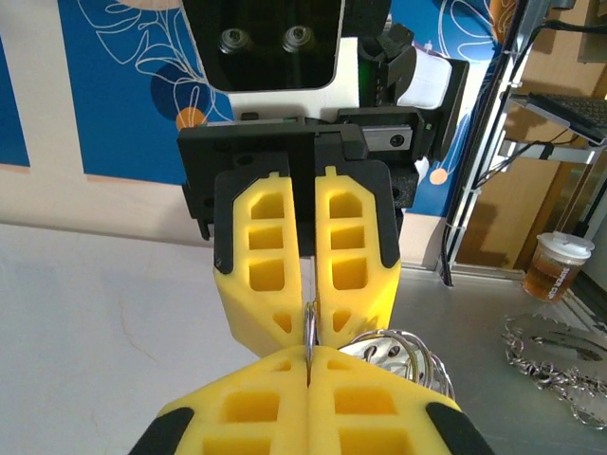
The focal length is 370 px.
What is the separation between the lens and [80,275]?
679 millimetres

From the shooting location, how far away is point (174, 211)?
0.810m

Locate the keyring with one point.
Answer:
[309, 331]

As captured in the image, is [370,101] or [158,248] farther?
[158,248]

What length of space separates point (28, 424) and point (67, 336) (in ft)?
0.457

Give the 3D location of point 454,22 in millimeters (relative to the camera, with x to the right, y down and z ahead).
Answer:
(260, -353, 637)

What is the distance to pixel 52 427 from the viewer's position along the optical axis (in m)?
0.430

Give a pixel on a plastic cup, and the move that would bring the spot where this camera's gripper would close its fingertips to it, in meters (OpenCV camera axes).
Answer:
(557, 265), offset (0.506, 0.043, 0.648)

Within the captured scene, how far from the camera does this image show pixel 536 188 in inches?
38.55

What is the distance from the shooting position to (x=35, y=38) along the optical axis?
666 mm

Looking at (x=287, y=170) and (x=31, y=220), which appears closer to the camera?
(x=287, y=170)

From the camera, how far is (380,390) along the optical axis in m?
0.071

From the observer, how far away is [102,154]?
75.7 cm

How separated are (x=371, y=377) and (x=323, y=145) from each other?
8.6 cm

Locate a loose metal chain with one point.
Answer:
(550, 354)

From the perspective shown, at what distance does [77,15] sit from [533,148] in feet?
2.837

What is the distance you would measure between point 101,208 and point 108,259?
0.142m

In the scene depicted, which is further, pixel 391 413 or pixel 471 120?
pixel 471 120

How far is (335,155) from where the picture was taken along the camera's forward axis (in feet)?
0.433

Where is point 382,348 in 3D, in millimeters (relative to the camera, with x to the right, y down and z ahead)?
(23, 36, 110)
